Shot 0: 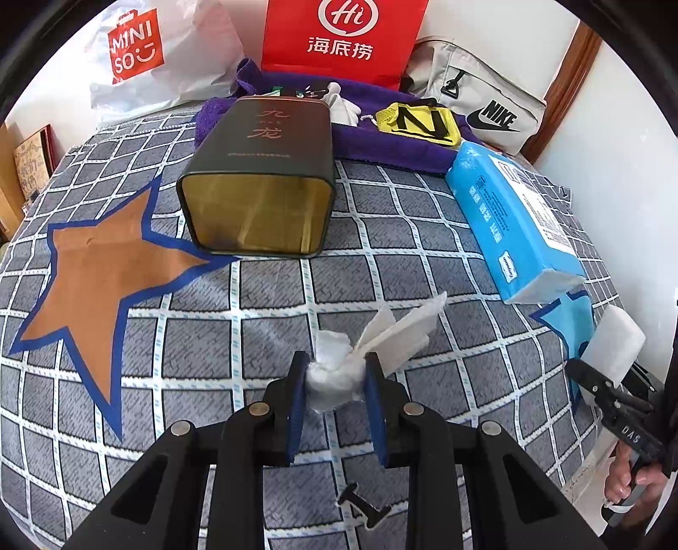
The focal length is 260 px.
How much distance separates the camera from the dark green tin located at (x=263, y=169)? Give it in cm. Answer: About 10.4 centimetres from the camera.
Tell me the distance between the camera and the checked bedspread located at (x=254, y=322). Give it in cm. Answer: The checked bedspread located at (x=254, y=322) sits about 13.2 centimetres away.
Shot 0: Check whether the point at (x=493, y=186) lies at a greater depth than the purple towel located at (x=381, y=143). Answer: No.
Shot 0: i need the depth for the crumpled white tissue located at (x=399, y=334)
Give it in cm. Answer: It's 12.7 centimetres away.
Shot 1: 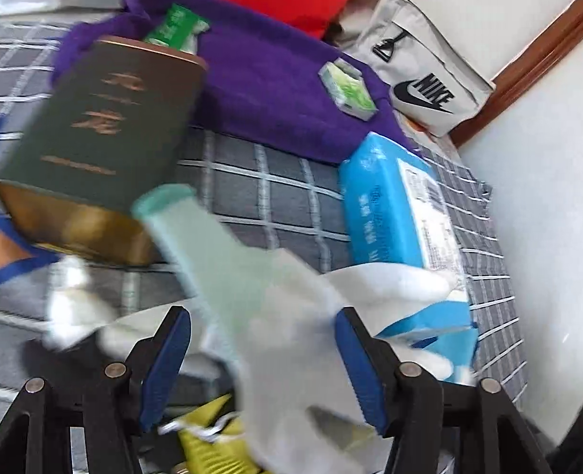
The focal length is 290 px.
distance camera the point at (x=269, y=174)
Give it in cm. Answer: That's 21.8 centimetres.
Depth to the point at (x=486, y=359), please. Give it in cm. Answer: Depth: 28.6 centimetres.
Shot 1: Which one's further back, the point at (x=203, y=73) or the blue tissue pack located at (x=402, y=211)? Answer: Probably the blue tissue pack located at (x=402, y=211).
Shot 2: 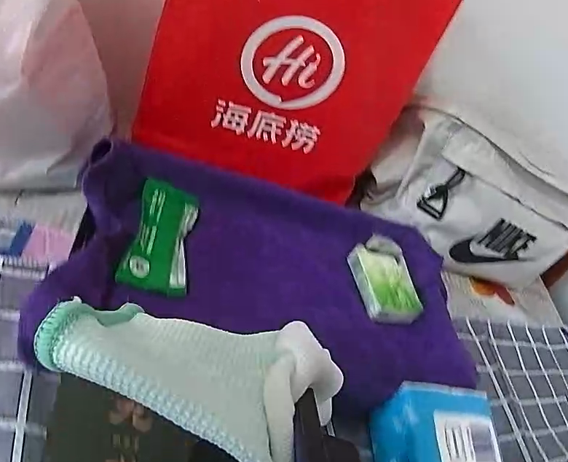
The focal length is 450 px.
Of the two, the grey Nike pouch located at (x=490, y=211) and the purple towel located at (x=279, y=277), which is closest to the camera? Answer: Closer: the purple towel
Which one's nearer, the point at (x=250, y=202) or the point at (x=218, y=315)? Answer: Should be the point at (x=218, y=315).
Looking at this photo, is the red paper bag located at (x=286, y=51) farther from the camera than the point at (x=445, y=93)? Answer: No.
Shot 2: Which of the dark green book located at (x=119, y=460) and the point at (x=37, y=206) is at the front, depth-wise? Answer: Closer: the dark green book located at (x=119, y=460)
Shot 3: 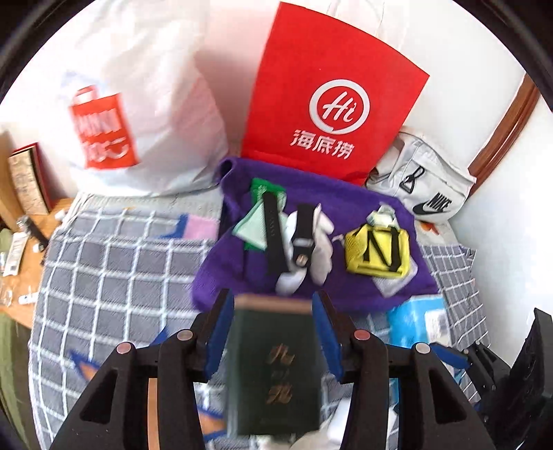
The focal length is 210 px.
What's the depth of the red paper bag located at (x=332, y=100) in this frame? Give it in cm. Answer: I'd say 22.2 centimetres.
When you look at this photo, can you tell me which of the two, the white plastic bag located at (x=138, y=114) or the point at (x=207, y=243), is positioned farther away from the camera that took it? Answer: The point at (x=207, y=243) is more distant.
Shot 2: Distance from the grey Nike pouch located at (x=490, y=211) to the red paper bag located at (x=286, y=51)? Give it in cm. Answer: About 28.6 centimetres apart.
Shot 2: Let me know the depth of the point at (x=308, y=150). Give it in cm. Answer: Close to 41.4 centimetres.
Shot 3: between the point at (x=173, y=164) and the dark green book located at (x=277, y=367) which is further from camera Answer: The more distant is the point at (x=173, y=164).
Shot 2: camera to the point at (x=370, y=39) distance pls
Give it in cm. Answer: Approximately 34.4 centimetres.
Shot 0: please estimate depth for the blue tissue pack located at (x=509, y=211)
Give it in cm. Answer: 16.3 centimetres or so.
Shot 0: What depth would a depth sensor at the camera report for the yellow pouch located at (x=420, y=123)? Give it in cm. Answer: Around 26.2 centimetres.
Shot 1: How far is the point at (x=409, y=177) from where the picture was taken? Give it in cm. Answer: Its depth is about 21.6 centimetres.
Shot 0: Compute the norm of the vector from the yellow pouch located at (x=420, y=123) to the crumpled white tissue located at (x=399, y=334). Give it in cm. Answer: 28.1 centimetres
